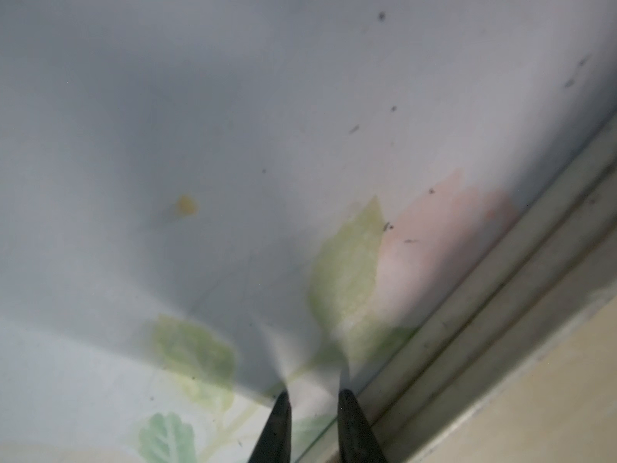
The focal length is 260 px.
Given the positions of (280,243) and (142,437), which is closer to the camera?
(280,243)

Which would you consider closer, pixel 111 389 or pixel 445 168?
pixel 445 168

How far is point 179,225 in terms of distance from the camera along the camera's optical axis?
2.44 inches

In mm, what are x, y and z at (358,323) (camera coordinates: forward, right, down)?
(78, 15, 27)

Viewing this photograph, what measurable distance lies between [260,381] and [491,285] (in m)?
0.08

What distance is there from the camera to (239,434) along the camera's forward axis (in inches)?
3.84

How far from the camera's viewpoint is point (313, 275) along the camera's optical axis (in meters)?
0.07

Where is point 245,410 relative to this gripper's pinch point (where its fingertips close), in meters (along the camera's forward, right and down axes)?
(0.000, -0.026, 0.005)

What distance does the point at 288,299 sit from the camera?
0.07 metres

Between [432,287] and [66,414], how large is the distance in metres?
0.12

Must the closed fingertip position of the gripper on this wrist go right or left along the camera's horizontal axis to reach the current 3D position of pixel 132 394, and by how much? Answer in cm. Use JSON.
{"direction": "left", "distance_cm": 6.0}

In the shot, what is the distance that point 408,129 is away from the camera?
0.06 meters

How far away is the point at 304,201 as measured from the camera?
61 millimetres

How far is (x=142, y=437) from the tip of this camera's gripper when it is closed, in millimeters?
66

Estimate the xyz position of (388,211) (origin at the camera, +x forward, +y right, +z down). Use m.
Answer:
(0.064, 0.020, -0.004)

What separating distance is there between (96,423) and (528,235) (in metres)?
0.14

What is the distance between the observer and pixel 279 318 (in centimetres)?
7.5

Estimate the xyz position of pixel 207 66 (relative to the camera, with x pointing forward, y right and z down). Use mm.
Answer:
(51, -19, -29)

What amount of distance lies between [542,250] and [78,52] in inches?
4.06

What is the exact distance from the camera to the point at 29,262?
0.205ft

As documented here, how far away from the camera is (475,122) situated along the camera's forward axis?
0.06m

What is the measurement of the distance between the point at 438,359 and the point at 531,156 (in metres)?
0.06

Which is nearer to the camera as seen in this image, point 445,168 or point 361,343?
point 445,168
